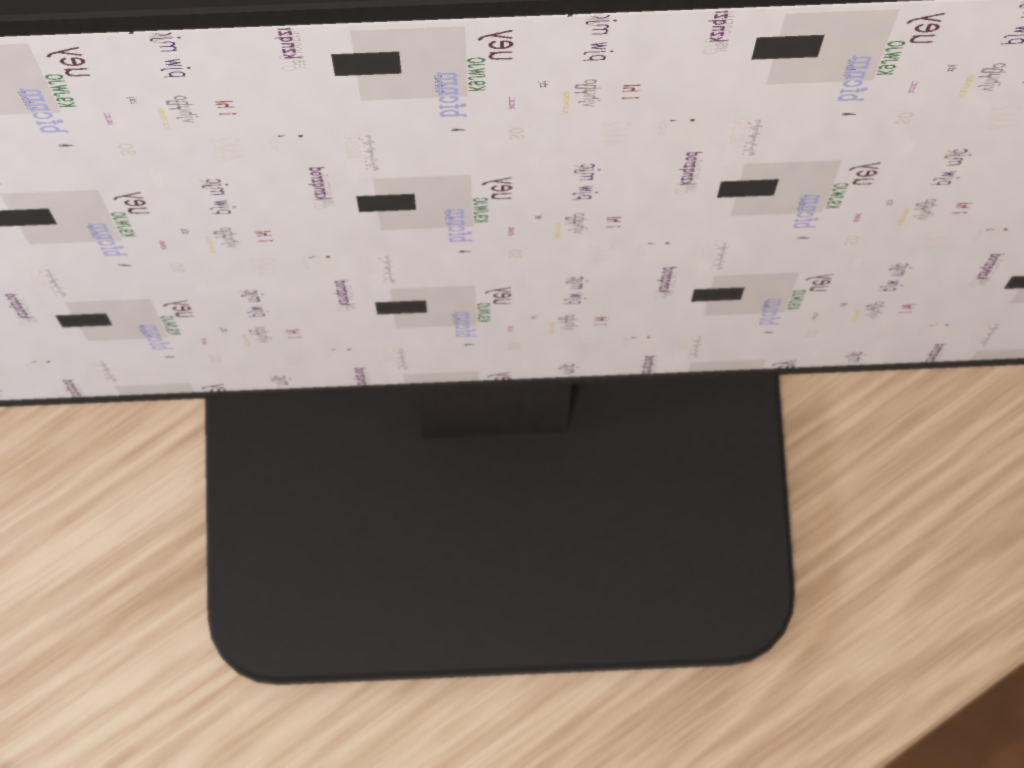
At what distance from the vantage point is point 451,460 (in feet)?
3.06

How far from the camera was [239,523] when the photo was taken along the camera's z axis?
0.93 m

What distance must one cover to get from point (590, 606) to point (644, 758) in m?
0.06

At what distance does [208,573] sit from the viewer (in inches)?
36.28

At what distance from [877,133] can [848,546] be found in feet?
1.15

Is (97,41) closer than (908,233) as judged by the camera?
Yes

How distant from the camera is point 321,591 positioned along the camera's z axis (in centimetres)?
91.9

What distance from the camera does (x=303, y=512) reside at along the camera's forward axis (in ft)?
3.04

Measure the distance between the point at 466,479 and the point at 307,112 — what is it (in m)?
0.37

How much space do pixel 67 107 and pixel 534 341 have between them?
24.0 cm

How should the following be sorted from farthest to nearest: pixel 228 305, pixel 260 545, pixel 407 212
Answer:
pixel 260 545, pixel 228 305, pixel 407 212

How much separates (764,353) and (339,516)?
0.665 ft

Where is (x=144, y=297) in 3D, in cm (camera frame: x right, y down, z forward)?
(-10.6, -2.5, 71.2)

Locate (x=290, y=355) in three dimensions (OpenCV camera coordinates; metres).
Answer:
(-0.070, -0.009, 0.778)

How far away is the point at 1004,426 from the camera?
94.6 cm

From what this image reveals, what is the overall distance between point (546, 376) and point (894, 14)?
0.982 ft

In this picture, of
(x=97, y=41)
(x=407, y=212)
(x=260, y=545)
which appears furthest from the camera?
(x=260, y=545)

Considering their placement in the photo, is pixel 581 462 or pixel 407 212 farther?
pixel 581 462

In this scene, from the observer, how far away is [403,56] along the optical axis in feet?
1.79

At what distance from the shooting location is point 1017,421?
946 millimetres

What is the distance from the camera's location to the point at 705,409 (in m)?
0.94

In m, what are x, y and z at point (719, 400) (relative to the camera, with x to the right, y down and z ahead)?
(0.079, 0.006, 0.938)
